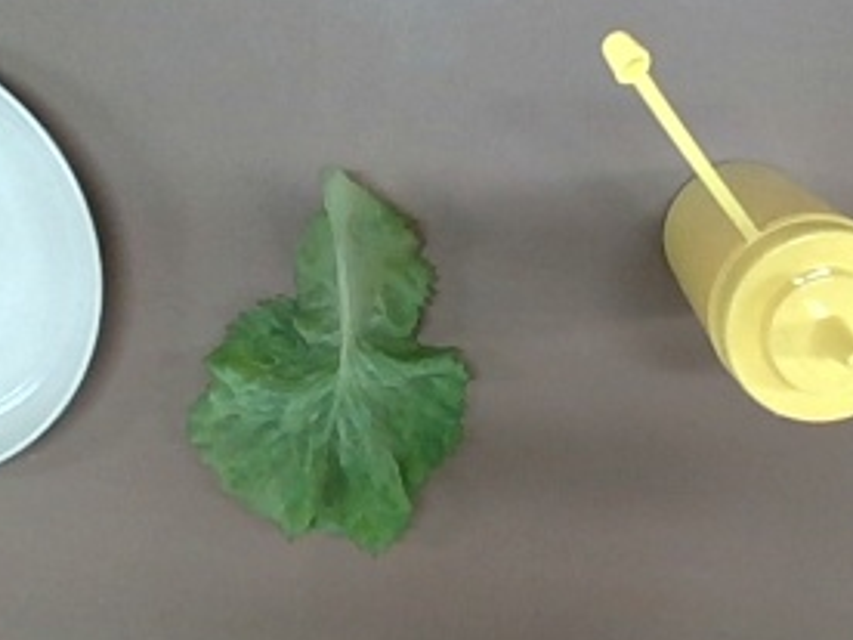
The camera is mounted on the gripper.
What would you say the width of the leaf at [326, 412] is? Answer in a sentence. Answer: The leaf at [326, 412] is approximately 11.1 cm in width.
